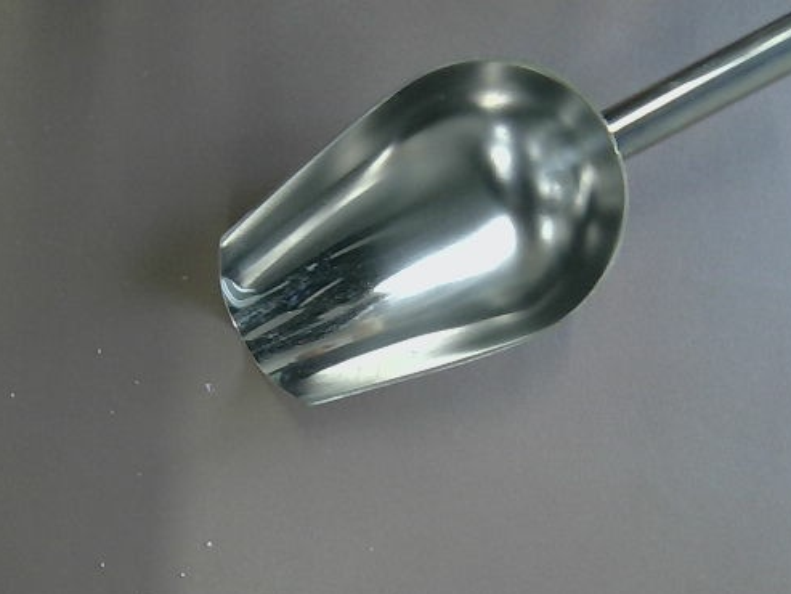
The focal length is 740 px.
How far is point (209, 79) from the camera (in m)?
0.28
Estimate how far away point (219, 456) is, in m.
0.29
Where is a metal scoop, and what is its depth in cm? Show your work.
Pixel: (430, 257)
Edges: (475, 61), (611, 257)
Size in pixels = √((611 − 475)² + (257 − 61)²) = 239 px
Real size ≈ 8.3 cm
Depth = focal length × real size / size in pixels = 740 × 8.3 / 239 = 25.7 cm
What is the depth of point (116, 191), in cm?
28.4
